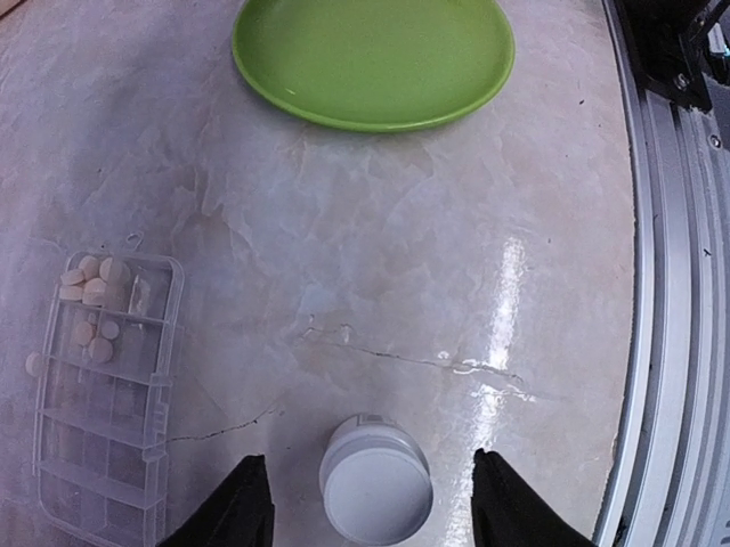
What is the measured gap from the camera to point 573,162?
0.18 m

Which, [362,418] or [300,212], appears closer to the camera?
[362,418]

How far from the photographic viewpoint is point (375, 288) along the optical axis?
0.541 feet

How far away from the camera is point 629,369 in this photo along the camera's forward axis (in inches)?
6.24

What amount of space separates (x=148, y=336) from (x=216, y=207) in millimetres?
65

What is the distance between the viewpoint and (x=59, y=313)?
15.6 cm

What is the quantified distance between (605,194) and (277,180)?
0.16m

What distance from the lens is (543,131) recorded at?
18.8 centimetres

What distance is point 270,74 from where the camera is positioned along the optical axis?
7.03 inches

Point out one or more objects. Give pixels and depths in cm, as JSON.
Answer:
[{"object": "small white-capped bottle", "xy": [376, 482], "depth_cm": 9.3}]

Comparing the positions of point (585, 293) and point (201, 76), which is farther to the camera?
point (201, 76)

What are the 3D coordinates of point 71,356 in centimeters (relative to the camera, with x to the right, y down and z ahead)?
(-13.9, 3.9, 15.2)

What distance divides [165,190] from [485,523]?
183 millimetres

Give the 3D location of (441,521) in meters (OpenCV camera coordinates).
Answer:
(0.031, 0.101, 0.142)

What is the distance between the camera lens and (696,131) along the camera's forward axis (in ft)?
0.64

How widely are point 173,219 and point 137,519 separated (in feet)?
0.46

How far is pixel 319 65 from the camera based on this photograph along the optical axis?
186mm
